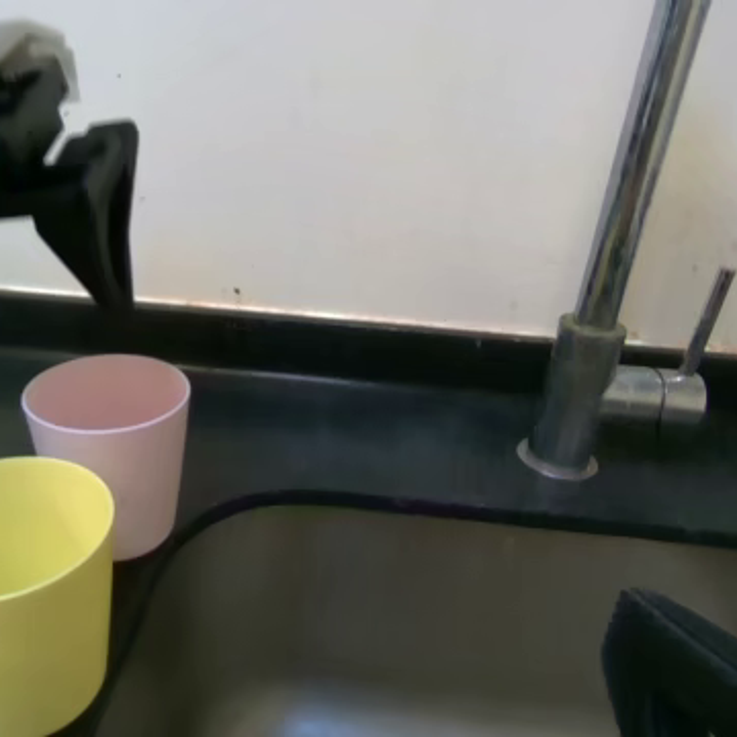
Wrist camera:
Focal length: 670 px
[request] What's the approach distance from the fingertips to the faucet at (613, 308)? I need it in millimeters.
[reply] About 275mm.
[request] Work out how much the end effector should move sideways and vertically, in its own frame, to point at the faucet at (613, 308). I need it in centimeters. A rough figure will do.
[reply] It's 18cm right and 7cm down in the gripper's frame.
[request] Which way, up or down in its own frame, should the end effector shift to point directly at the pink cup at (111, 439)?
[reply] Move the gripper down.
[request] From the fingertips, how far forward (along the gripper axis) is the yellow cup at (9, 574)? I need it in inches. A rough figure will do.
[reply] Roughly 5in.
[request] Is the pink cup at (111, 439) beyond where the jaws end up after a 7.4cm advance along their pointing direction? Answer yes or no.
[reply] yes
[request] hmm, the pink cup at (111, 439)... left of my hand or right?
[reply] That's left.
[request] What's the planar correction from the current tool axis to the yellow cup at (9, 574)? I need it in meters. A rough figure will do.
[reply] The gripper should go 0.11m left and 0.12m down.
